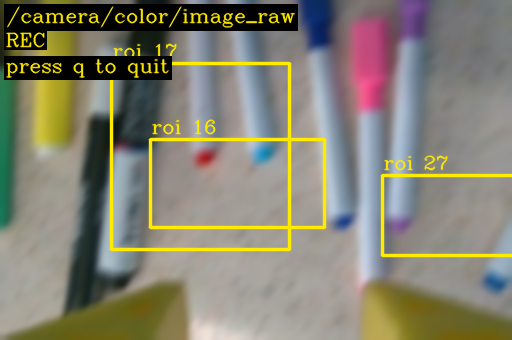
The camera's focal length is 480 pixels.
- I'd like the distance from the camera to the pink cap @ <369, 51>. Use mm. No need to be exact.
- 180 millimetres.
